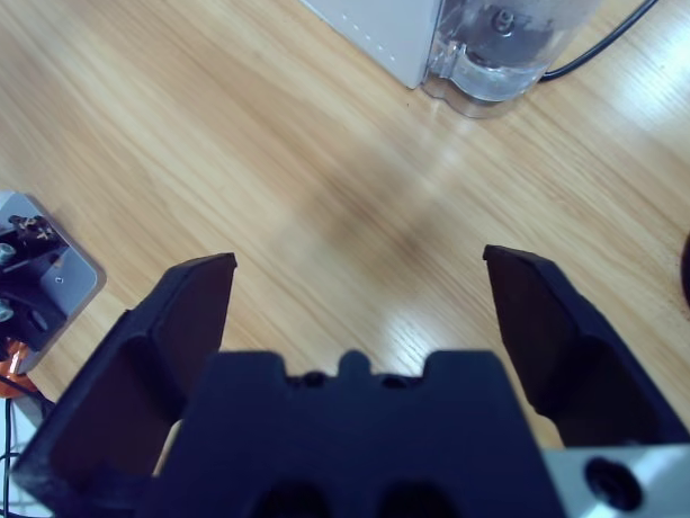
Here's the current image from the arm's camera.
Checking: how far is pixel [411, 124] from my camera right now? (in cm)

About 26.2 cm from the camera.

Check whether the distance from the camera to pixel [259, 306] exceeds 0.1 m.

Yes

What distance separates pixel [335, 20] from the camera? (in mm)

The camera is 262 mm from pixel [335, 20].

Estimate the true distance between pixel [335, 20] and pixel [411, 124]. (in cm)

My estimate is 9.7 cm.

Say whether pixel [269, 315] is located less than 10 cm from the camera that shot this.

No

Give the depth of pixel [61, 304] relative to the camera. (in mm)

I'd estimate 264 mm.

